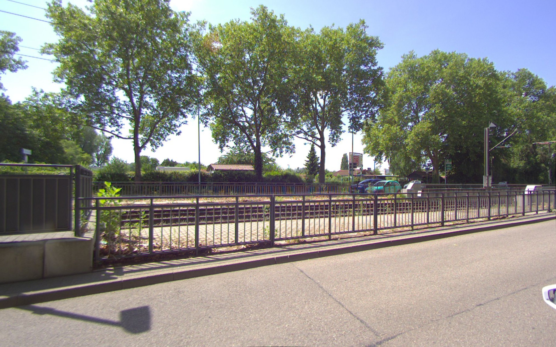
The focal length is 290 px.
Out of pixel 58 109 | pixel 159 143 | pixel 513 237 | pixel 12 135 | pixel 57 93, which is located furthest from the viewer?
pixel 12 135

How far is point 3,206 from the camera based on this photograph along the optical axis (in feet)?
11.5

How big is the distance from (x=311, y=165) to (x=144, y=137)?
48088 mm

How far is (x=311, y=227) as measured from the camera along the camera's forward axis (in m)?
7.21

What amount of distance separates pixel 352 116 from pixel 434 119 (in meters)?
23.3

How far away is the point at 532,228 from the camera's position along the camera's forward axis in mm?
8633

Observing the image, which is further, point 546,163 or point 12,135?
point 546,163

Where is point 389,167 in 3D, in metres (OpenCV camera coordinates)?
(26.06, -1.83, 67.63)

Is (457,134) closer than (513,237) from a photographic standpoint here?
No

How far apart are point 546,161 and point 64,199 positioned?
8888 cm

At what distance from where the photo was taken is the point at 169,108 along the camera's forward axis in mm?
27776

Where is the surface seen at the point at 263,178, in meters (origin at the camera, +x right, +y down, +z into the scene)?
(-1.84, 0.28, 32.41)

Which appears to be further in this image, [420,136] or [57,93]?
[420,136]

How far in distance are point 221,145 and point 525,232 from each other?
28.2m

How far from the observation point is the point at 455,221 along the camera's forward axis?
8.89 m

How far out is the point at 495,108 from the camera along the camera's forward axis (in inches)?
1758

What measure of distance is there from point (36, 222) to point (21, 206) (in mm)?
257

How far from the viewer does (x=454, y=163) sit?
169ft

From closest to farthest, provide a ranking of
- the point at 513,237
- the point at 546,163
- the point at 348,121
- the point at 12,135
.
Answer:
the point at 513,237, the point at 348,121, the point at 12,135, the point at 546,163

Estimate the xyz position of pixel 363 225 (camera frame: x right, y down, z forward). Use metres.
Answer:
(1.99, 1.15, 6.79)

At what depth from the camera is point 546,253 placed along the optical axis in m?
5.80

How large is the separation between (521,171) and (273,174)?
203 feet

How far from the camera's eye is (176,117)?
109 feet
